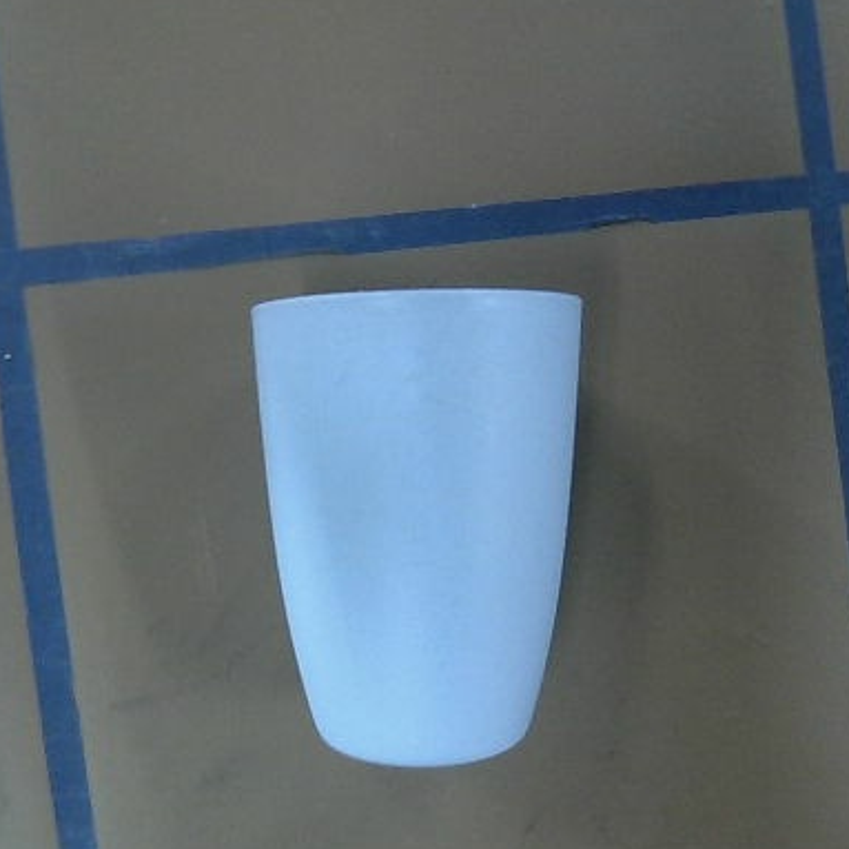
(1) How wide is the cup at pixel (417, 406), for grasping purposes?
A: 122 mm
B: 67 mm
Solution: B
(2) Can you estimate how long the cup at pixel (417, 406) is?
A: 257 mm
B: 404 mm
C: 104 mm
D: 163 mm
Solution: C
